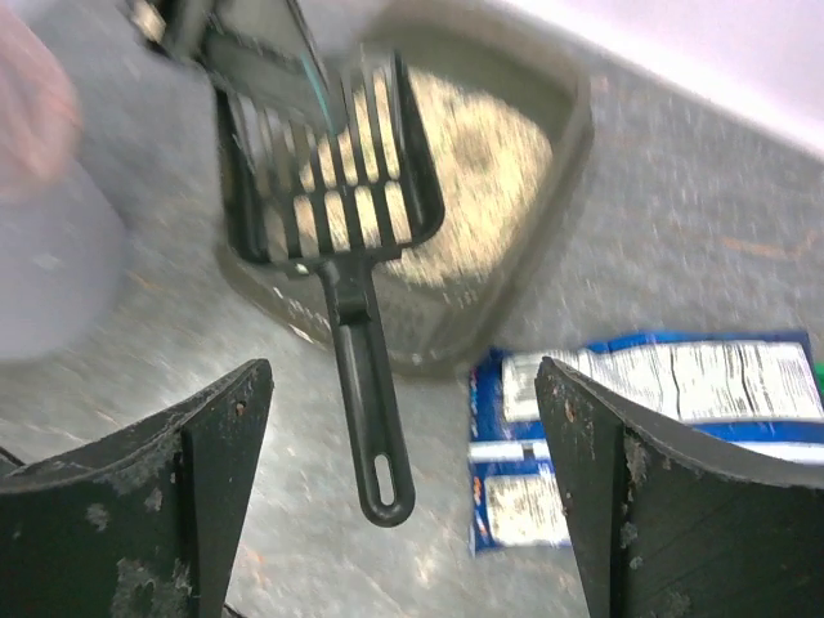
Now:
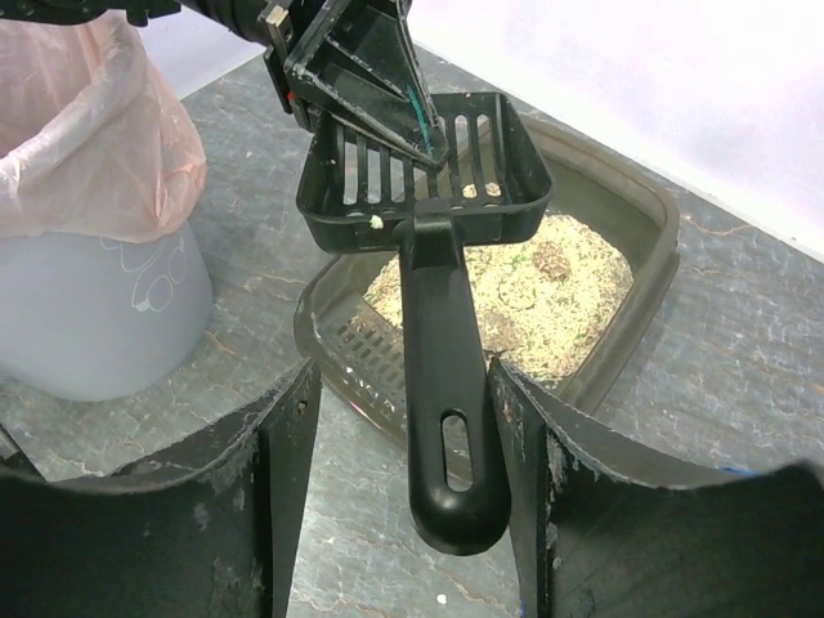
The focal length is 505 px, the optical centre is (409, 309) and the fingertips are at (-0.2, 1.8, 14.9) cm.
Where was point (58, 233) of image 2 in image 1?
out of view
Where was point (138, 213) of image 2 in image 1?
[8, 165]
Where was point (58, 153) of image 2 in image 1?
out of view
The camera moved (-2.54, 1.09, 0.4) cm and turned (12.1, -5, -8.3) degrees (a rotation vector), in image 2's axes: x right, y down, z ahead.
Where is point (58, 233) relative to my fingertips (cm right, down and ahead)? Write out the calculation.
Match in image 1: out of view, so can't triangulate
Depth ≈ 29.0 cm
Right of the camera ≈ -20.5 cm
Down from the camera ≈ -4.4 cm
From the fingertips = (right, down, depth) - fingertips = (-20.5, -4.4, 29.0) - (-0.2, 1.8, 14.9) = (-20.3, -6.2, 14.1) cm
Between the fingers? no
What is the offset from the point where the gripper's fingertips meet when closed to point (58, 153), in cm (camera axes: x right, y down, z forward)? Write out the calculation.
Match in image 1: out of view, so can't triangulate
Depth ≈ 25.7 cm
Right of the camera ≈ -18.1 cm
Down from the camera ≈ -8.1 cm
From the fingertips = (right, down, depth) - fingertips = (-18.1, -8.1, 25.7) - (-0.2, 1.8, 14.9) = (-17.9, -9.9, 10.8) cm
Between the fingers? no
